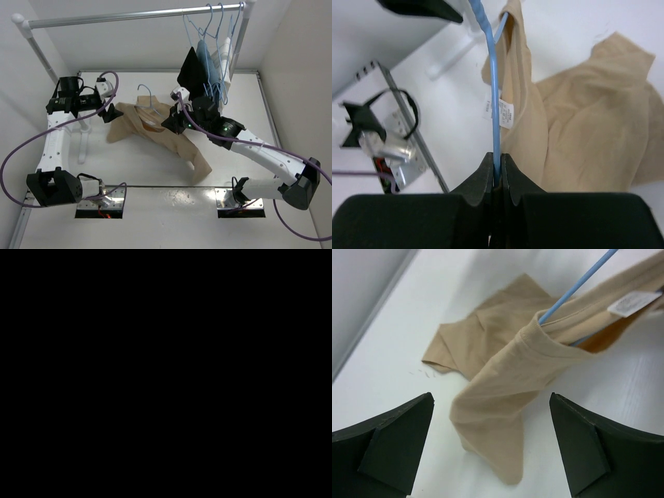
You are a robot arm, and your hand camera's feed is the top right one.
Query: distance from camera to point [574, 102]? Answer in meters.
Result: 0.420 m
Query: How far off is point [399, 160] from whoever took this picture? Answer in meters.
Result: 0.483 m
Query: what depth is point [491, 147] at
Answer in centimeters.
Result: 45.2 cm
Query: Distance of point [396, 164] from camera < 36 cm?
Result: no
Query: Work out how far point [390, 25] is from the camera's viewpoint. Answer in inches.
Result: 24.6 in
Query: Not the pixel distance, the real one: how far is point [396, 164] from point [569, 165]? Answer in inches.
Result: 15.5 in
